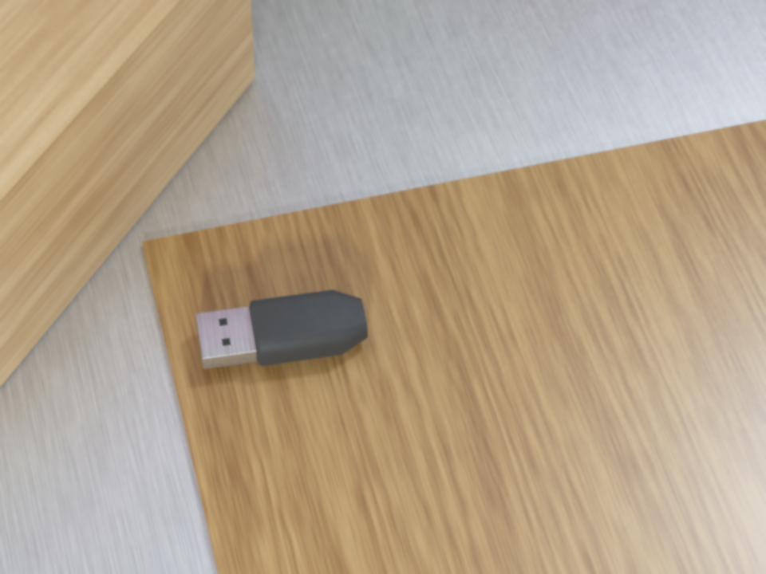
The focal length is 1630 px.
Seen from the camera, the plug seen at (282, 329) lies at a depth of 35 cm.
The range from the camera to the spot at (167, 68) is 36 cm.
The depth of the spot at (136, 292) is 37 cm.
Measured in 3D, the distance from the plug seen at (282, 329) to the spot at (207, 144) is 7 cm.
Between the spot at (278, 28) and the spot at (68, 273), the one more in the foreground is the spot at (68, 273).
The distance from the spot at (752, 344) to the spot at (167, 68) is 14 cm.
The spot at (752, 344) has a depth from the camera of 36 cm.
